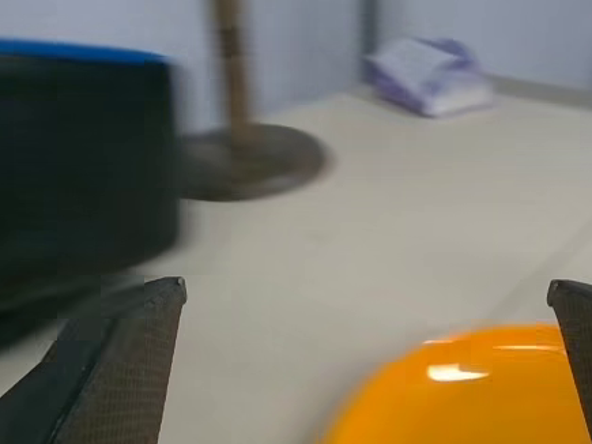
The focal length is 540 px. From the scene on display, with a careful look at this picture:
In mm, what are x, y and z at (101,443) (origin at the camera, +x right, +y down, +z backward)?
(-24, 27, -66)

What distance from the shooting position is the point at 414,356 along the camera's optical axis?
244 mm

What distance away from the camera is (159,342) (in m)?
0.088

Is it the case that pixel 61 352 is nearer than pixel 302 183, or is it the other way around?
pixel 61 352

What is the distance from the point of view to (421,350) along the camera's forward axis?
0.807 ft

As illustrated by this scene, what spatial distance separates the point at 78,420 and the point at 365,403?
0.180 metres

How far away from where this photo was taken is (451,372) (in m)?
0.242

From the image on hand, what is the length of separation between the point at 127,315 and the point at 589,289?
0.076m

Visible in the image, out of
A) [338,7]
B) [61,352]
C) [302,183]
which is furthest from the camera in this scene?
[338,7]

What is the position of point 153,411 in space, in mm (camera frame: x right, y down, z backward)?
(-22, 29, -82)

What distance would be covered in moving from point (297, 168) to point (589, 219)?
0.241 meters

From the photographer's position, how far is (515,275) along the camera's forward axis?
32.4cm

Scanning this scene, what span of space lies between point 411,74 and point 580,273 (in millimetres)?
389

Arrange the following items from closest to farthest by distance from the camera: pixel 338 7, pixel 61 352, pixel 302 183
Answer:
1. pixel 61 352
2. pixel 302 183
3. pixel 338 7

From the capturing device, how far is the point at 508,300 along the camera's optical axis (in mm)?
302

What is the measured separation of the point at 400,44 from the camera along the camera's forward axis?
2.251ft

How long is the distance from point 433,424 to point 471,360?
43 millimetres

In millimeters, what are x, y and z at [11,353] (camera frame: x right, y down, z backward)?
(-156, 72, -295)

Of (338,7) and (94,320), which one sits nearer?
(94,320)

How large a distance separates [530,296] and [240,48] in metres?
0.330

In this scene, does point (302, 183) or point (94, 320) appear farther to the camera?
point (302, 183)

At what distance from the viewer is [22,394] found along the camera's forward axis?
0.212 ft

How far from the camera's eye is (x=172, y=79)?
299 millimetres
